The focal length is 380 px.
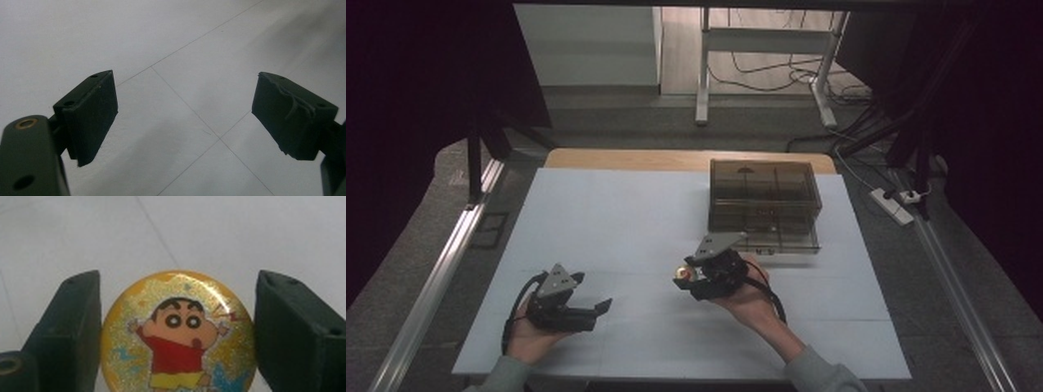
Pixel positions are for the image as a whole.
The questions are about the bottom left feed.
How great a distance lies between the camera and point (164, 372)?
0.085 metres

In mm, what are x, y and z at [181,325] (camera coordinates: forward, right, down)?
(86, 2, 7)

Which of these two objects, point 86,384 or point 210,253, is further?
point 210,253

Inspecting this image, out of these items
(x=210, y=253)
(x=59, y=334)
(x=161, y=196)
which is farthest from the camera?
(x=161, y=196)

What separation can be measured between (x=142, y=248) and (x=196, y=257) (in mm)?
32

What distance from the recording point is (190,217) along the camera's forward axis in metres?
0.230

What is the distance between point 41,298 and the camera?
7.66 inches

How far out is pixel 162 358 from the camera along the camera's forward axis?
0.279 ft

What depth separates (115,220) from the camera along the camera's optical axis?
22.5 cm

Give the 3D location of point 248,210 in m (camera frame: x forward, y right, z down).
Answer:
(0.236, 0.047, -0.052)

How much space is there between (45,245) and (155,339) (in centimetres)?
15.0

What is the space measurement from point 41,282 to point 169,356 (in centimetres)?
13.6

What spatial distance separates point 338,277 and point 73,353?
185 millimetres

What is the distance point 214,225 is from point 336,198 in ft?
0.279

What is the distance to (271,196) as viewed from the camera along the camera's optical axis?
0.244 m

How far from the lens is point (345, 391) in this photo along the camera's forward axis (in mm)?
72

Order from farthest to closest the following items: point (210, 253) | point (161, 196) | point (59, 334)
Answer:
point (161, 196), point (210, 253), point (59, 334)

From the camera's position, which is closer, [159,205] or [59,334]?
[59,334]

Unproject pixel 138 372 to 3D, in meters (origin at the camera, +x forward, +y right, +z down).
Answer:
(0.085, -0.008, 0.018)

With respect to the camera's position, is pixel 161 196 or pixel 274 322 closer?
pixel 274 322

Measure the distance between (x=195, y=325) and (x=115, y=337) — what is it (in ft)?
0.060

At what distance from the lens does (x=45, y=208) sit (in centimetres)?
22.6

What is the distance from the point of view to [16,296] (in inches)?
7.64
